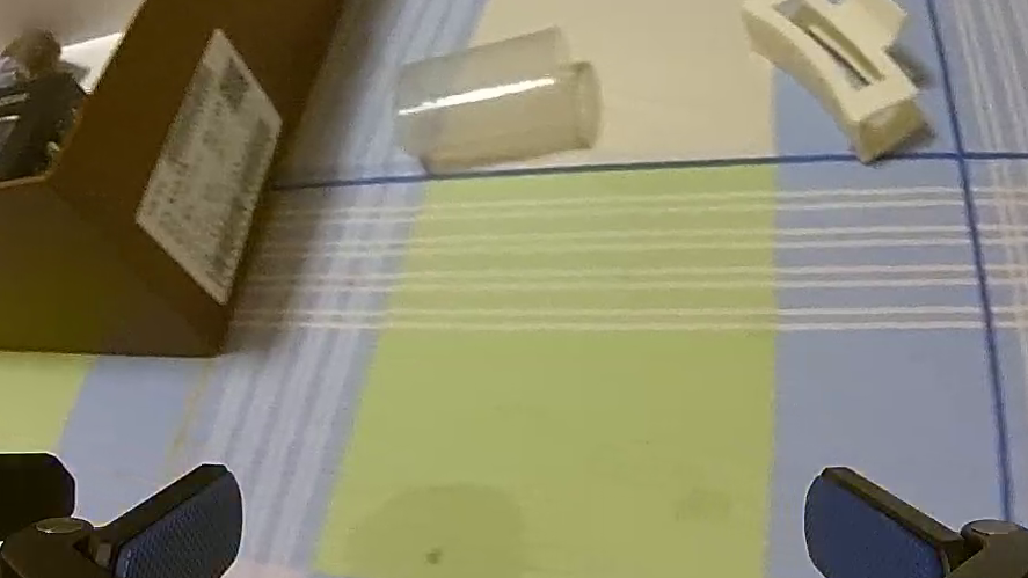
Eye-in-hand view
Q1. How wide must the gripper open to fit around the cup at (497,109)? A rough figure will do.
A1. 5 cm.

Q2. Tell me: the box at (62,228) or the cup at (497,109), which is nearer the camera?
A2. The box.

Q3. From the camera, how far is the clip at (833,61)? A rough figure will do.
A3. 31 cm.

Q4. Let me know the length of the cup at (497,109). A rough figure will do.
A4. 9 cm.

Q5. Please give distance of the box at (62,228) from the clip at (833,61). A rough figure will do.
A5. 29 cm.

